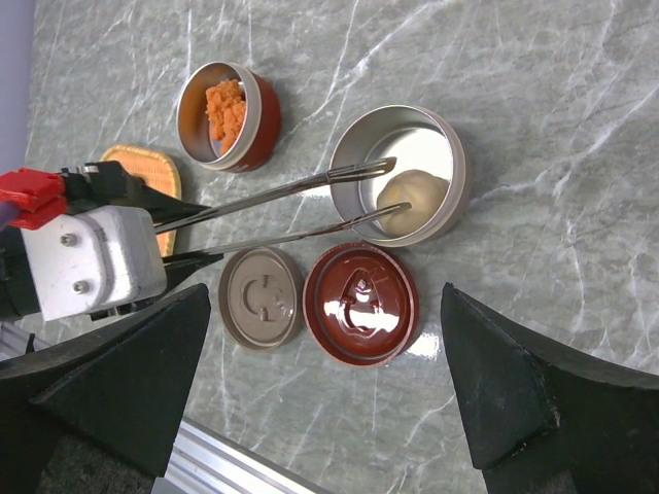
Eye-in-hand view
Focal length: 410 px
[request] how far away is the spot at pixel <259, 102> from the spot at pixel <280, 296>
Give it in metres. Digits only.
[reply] 0.206
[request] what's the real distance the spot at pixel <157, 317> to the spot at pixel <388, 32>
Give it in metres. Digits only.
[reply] 0.368
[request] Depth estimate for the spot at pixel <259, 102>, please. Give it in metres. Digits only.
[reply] 0.412
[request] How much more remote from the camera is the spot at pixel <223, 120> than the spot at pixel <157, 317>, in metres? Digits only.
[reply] 0.345
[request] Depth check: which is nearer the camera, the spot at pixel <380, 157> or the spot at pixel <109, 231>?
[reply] spot at pixel <109, 231>
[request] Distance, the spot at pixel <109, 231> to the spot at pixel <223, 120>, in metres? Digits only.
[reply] 0.320
